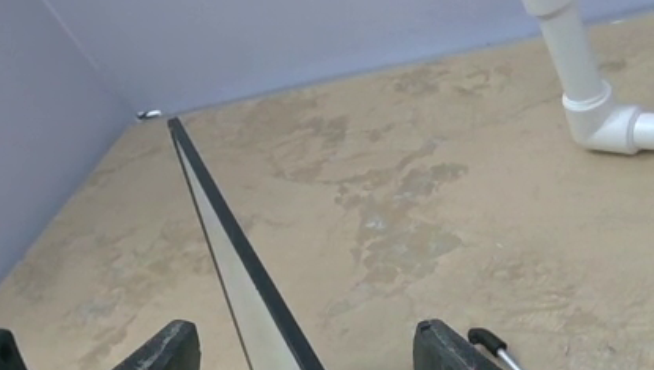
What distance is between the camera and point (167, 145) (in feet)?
3.00

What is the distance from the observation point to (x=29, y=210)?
91.9 centimetres

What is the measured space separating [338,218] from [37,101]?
551mm

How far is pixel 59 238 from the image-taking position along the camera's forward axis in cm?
86.2

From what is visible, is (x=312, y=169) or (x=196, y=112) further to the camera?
(x=196, y=112)

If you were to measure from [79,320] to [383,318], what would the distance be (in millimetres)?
362

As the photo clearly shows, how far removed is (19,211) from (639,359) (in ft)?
2.60

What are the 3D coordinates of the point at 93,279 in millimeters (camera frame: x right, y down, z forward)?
(-256, 104, 739)

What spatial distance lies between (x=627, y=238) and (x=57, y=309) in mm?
576

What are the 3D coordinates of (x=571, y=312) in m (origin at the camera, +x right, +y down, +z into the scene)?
(0.151, 0.079, 0.420)

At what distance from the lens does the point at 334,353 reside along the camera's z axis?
0.49 m

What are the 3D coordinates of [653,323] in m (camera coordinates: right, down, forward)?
(0.187, 0.080, 0.388)

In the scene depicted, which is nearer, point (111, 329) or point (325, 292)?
point (325, 292)

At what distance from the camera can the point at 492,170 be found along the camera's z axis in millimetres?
559

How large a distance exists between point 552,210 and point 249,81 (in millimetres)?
532

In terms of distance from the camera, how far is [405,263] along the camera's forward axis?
1.718 feet

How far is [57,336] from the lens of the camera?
688 mm

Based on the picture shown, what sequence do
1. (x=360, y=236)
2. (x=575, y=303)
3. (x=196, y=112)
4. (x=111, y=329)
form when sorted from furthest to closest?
(x=196, y=112)
(x=111, y=329)
(x=360, y=236)
(x=575, y=303)

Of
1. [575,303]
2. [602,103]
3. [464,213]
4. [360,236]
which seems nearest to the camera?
[575,303]

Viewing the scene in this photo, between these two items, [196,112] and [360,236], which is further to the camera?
[196,112]

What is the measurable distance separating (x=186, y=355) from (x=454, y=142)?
50.6cm

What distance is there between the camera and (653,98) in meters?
0.53

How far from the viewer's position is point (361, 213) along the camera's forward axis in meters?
0.60
